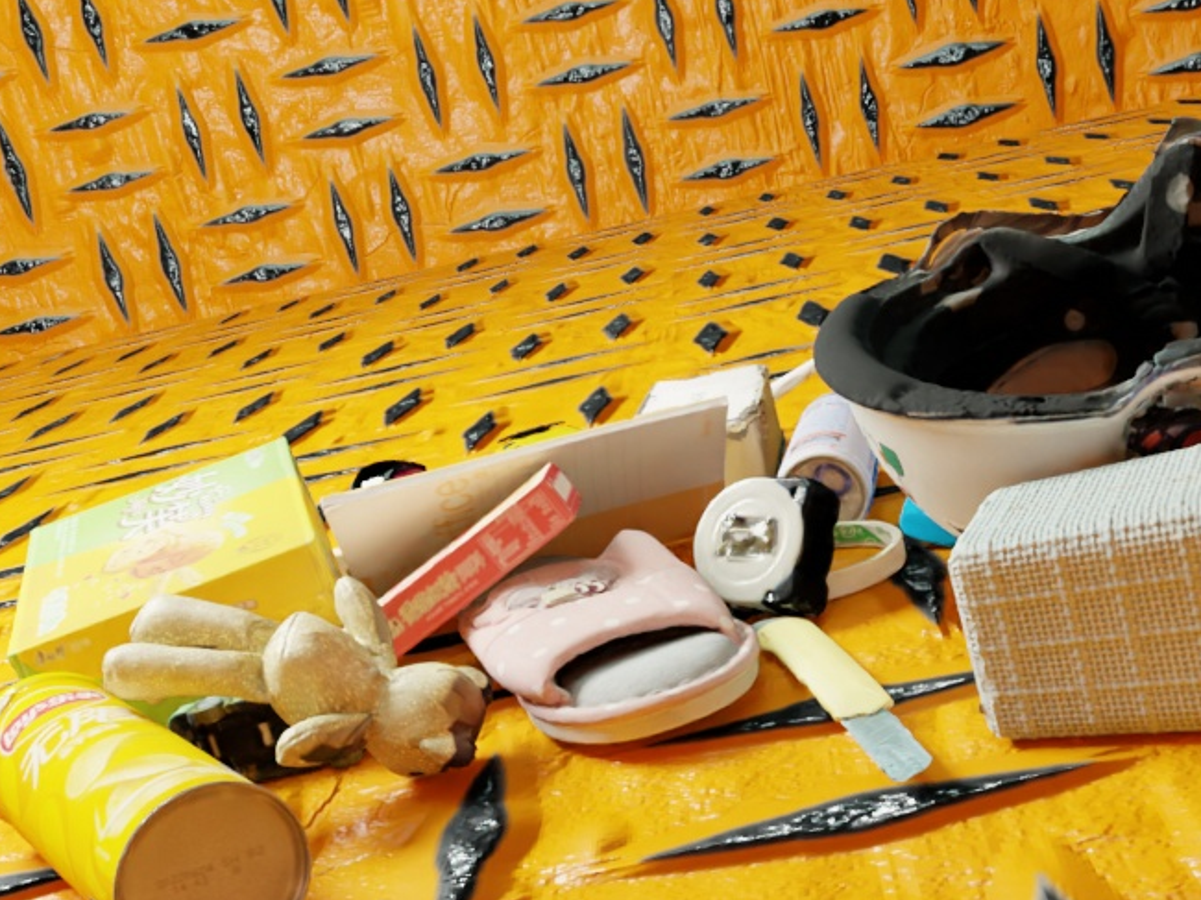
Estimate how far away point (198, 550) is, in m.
0.886
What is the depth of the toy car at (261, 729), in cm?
75.9
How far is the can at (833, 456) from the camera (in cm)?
96.0
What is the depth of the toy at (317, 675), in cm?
70.5
